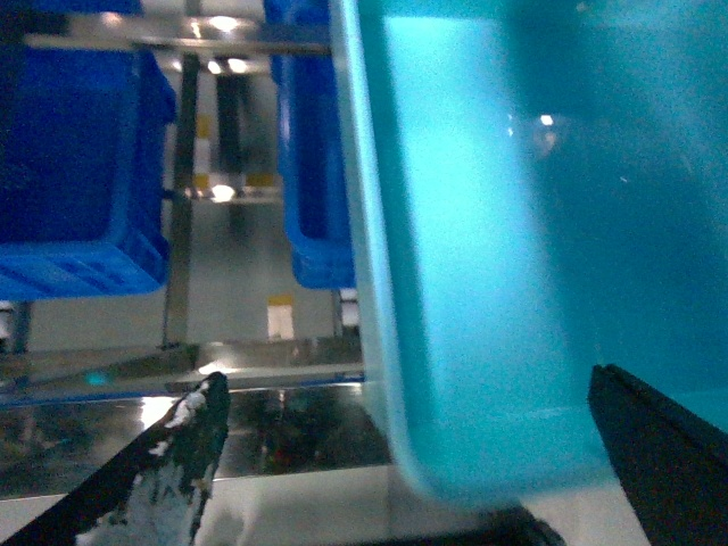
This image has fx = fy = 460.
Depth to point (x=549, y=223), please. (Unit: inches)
9.1 inches
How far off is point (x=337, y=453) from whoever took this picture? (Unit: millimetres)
188 millimetres
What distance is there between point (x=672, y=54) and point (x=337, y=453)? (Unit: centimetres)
27.5 centimetres
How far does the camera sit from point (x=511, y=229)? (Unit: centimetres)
22.8 centimetres
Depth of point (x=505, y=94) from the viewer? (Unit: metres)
0.247 metres
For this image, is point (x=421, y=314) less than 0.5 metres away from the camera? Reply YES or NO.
YES
